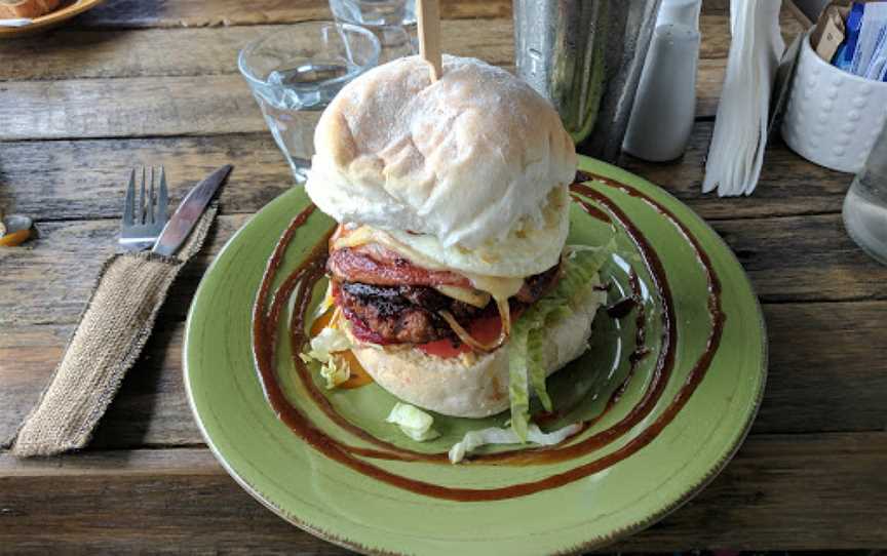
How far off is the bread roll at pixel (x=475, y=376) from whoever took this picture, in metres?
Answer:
0.486 m
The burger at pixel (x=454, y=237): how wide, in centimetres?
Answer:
10.5 cm
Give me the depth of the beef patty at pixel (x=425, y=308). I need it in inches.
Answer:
19.2 in
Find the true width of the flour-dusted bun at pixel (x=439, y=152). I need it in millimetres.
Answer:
106 mm
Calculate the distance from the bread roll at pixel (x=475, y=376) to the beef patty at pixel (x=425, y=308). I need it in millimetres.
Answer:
37 mm
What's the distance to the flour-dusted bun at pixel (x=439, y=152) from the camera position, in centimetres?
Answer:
45.6 cm
